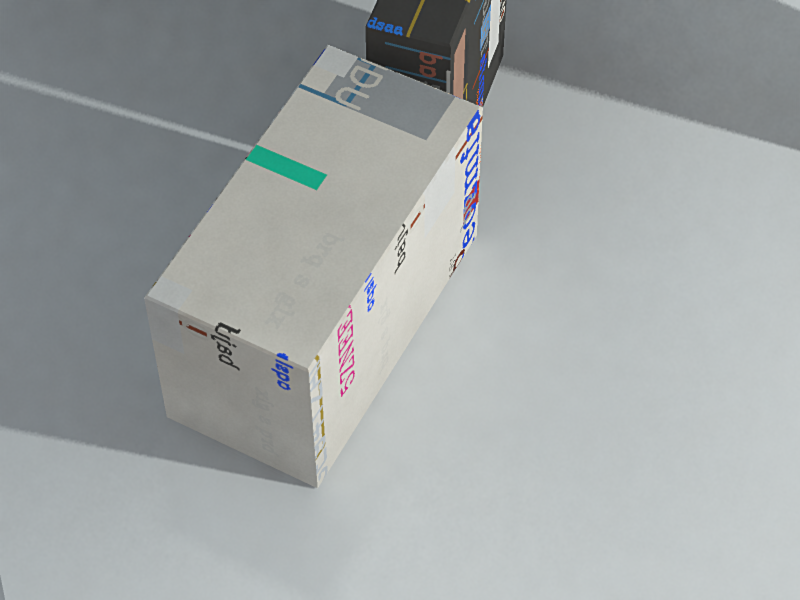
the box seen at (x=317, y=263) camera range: 658 mm
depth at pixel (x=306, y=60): 806 mm
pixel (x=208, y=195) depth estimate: 769 mm
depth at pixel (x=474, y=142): 703 mm
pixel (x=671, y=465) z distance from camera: 703 mm
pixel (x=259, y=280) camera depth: 654 mm
